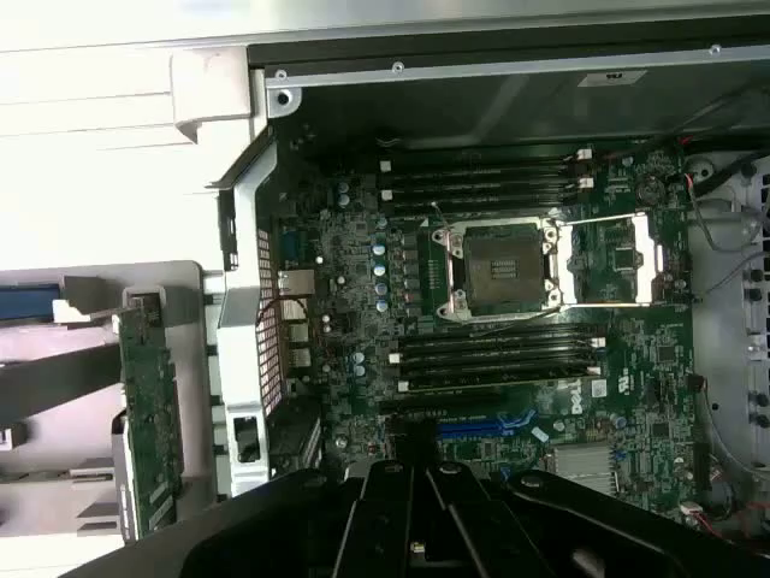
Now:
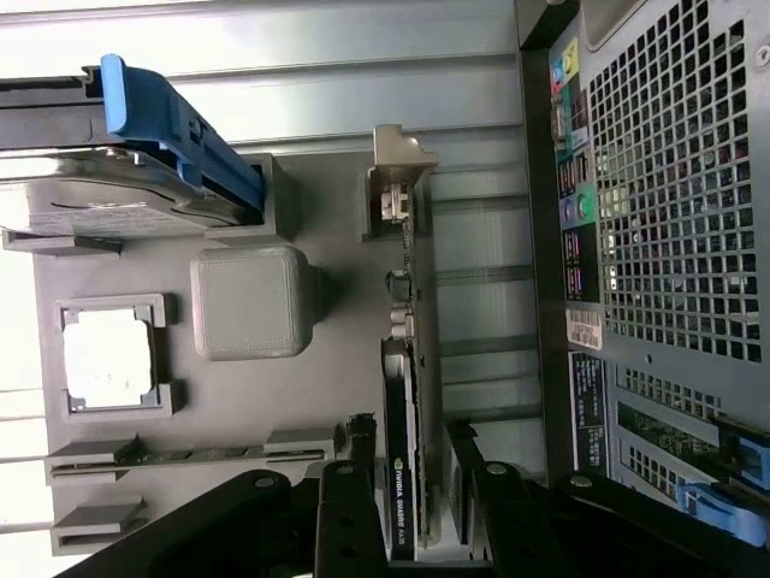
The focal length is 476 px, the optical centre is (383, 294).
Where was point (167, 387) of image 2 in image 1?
[9, 430]
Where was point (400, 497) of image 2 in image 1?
[125, 509]
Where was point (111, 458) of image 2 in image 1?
out of view
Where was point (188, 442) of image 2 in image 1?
[28, 466]
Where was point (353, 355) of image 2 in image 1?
hidden
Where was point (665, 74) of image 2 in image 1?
hidden
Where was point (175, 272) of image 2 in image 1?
[19, 346]
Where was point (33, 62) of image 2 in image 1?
out of view
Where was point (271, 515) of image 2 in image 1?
on the gripper
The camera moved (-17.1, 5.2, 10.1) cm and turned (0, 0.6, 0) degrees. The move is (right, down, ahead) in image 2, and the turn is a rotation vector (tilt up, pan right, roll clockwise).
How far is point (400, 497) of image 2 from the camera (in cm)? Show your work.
Match in image 1: (125, 509)
Lens distortion: small
Corrected for the turn = (125, 509) rotated by (0, -0.6, 0) degrees = (119, 510)
Parallax in x = 119 − 400 = -281 px
Pixels from centre = 119 − 383 = -264 px
Depth = (focal length × move right − pixels from centre × move ahead) / parallax = (476 × (-17.1) − (-264) × 10.1) / (-281) = (-8139.6 − (-2666.4)) / (-281) = -5473.2 / (-281) = 19.5 cm
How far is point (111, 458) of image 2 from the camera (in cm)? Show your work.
Match in image 1: out of view, so can't triangulate
Depth by eye ≈ 23.4 cm
